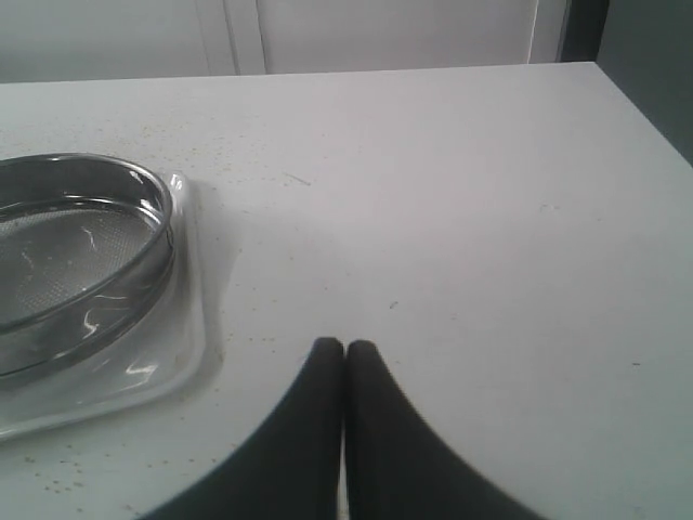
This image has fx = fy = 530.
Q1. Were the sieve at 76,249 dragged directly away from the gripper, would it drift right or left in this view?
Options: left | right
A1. left

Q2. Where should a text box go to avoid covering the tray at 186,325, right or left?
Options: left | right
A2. right

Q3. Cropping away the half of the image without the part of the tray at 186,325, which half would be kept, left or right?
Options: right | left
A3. left

